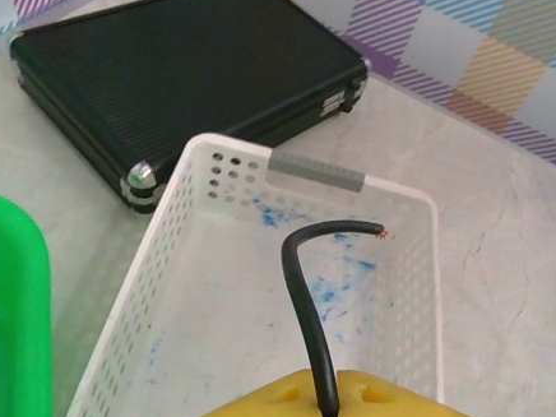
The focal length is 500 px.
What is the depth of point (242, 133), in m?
0.452
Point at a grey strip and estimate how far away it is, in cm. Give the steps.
Pixel: (318, 171)
Opposite edges: (271, 159), (363, 183)
Span in the image = sqrt((363 - 271)**2 + (183 - 159)**2) = 95 px
Physical span ~ 7.8 cm
Distance from the camera = focal length * physical span / span in the image = 500 * 7.8 / 95 = 41.1 cm
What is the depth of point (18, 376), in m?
0.256
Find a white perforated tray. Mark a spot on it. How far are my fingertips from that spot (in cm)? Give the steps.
Where the fingertips would meet: at (331, 400), depth ~ 9.3 cm
White perforated tray: at (202, 329), depth ~ 39.0 cm
Ahead = object depth - fingertip depth = 39.0 - 9.3 = 29.7 cm
Right of the fingertips ~ -9.8 cm
Down from the fingertips ~ 5.7 cm
Total distance = sqrt(ahead**2 + right**2 + down**2) = sqrt(29.7**2 + (-9.8)**2 + 5.7**2) = 31.8 cm
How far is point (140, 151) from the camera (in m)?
0.400
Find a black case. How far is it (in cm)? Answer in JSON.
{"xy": [222, 56], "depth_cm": 49.4}
